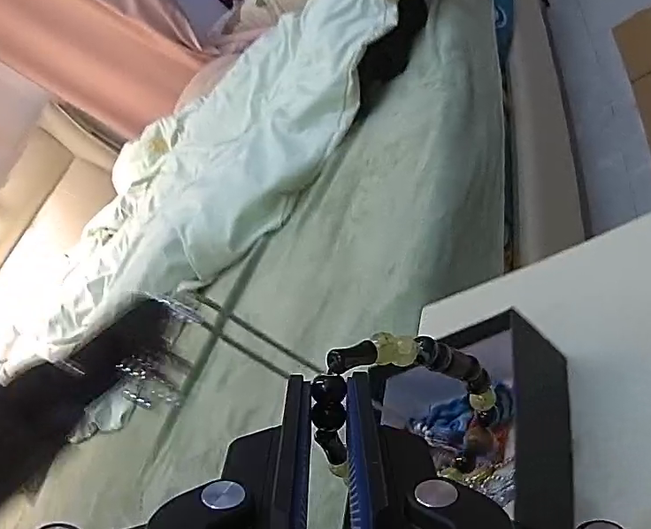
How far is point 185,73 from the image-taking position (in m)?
2.06

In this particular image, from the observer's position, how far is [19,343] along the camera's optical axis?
4.418ft

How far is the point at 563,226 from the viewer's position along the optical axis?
71.4cm

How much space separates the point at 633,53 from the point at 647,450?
1128 mm

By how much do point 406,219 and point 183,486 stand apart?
377 millimetres

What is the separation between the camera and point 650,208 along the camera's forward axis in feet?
2.67

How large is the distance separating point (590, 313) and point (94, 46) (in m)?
2.28

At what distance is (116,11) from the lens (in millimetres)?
1767

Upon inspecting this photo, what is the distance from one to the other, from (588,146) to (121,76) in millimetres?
1904

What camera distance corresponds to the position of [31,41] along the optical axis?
203.3cm

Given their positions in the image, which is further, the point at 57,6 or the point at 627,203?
the point at 57,6

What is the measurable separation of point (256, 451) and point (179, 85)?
225.9 centimetres

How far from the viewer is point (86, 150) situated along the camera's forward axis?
2.46m

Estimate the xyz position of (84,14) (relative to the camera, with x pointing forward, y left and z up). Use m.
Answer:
(1.891, 0.979, 1.010)

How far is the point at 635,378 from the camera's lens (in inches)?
9.61

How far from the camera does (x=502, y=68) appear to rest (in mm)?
880

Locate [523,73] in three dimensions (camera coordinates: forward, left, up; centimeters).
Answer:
(86.6, -34.5, 33.1)

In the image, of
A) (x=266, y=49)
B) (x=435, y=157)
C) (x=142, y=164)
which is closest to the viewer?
(x=435, y=157)

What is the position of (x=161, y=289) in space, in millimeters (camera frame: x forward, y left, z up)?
(942, 292, -45)

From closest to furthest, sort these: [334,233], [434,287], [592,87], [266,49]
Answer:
1. [434,287]
2. [334,233]
3. [592,87]
4. [266,49]

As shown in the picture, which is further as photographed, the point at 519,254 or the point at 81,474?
the point at 81,474

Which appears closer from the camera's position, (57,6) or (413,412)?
(413,412)

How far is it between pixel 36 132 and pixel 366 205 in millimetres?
2351
